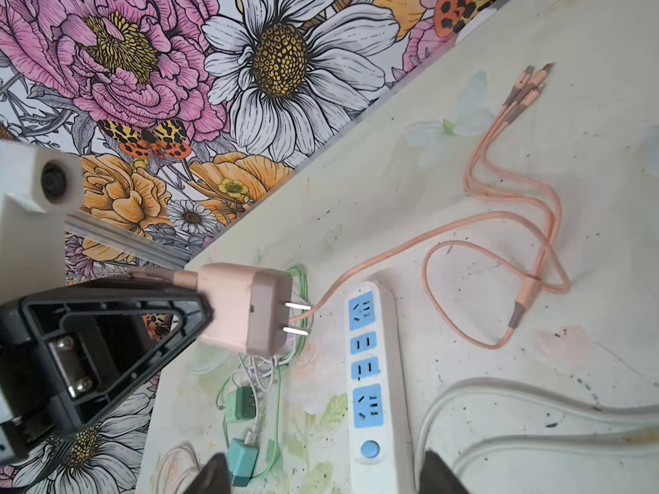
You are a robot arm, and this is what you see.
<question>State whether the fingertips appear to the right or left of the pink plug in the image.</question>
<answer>right</answer>
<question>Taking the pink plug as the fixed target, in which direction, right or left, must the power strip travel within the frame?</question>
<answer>left</answer>
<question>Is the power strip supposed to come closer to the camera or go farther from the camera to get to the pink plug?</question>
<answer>closer</answer>
